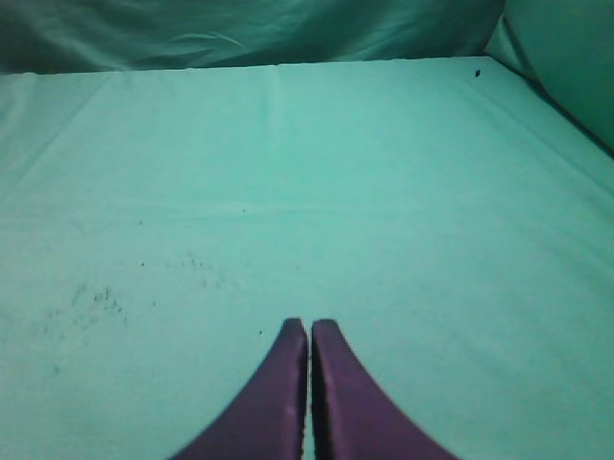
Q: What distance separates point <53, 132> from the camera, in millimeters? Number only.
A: 529
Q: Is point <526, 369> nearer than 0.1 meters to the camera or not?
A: No.
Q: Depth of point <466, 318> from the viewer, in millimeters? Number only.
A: 302
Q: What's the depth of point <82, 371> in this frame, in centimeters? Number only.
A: 28.8
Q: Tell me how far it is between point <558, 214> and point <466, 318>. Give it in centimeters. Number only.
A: 13.8
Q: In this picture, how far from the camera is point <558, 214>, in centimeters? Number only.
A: 37.5
